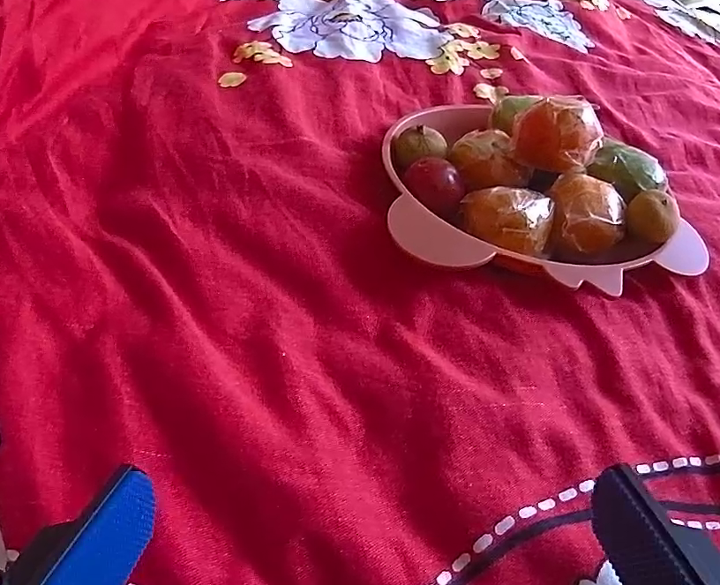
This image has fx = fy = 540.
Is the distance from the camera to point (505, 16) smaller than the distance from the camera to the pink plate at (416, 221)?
no
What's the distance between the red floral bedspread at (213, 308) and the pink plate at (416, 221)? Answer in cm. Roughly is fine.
Around 9 cm.
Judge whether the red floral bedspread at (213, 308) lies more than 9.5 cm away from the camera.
yes
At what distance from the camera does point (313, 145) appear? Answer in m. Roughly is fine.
0.26 m or so.
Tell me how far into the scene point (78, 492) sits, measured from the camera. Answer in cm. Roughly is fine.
About 14 cm.
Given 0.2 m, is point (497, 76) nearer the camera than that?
no
